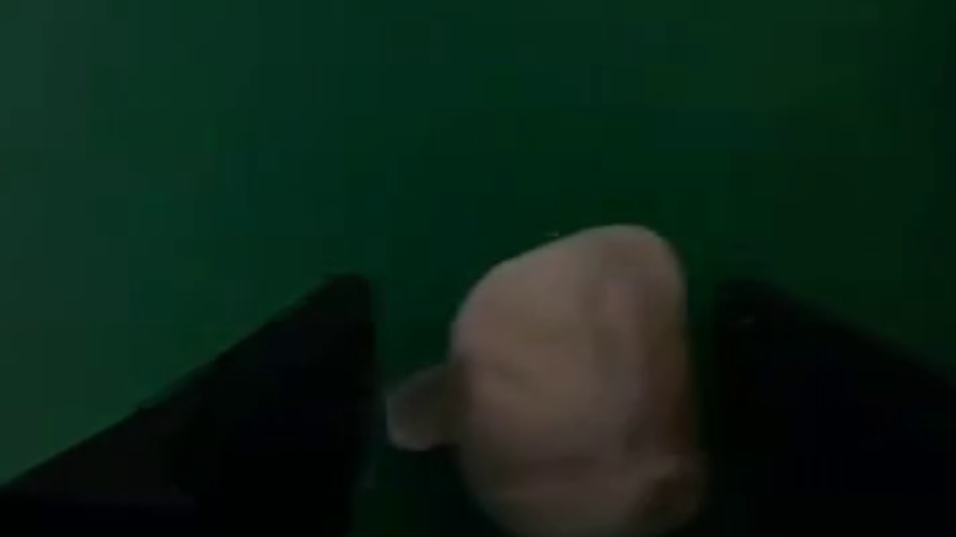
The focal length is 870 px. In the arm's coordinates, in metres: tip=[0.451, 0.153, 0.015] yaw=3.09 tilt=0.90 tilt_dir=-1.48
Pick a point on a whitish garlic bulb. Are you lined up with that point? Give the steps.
Whitish garlic bulb: at (570, 382)
Where the gripper would land if lowered straight down: (559, 319)
Error right in the image ≈ 0.002 m
Error up in the image ≈ -0.013 m
Image right, in the arm's axes = (cos(yaw), sin(yaw)) = (cos(3.09), sin(3.09)) = (-0.999, 0.052)
Image up, in the arm's axes = (-sin(yaw), cos(yaw)) = (-0.052, -0.999)
Move = error right * image right + error up * image up = 0.002 * (-0.999, 0.052) + (-0.013) * (-0.052, -0.999) = (-0.001, 0.013) m
Target = tip + move = (0.451, 0.153) + (-0.001, 0.013) = (0.450, 0.166) m
Length of the move = sqrt((-0.001)^2 + 0.013^2) = 0.013 m
Lined up (within 0.02 m)? 0.013 < 0.02, so yes
